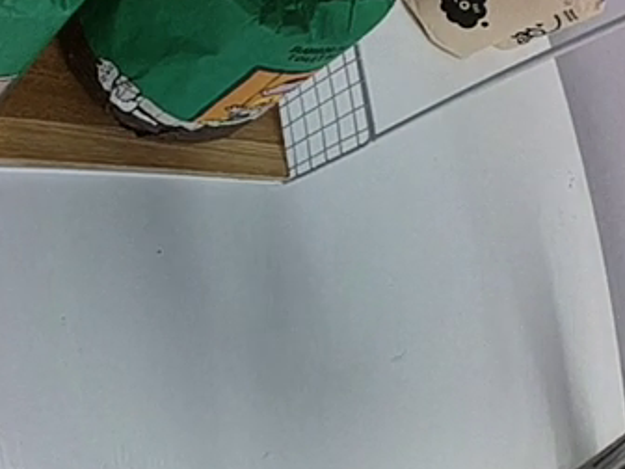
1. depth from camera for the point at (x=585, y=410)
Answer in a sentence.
In this image, the depth of the point at (x=585, y=410) is roughly 577 mm.
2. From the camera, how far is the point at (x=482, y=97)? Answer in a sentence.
From the lens, the point at (x=482, y=97) is about 564 mm away.
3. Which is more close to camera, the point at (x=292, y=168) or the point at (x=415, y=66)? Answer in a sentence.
Looking at the point at (x=292, y=168) and the point at (x=415, y=66), what sits nearer the lens is the point at (x=292, y=168).
